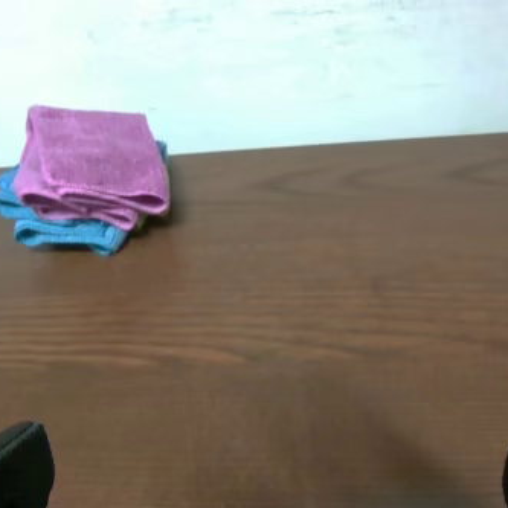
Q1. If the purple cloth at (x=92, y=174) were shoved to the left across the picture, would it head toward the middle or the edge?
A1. The edge

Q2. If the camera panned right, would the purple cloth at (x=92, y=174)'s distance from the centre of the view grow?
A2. Yes

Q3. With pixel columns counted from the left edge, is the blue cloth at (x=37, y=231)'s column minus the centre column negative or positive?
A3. Negative

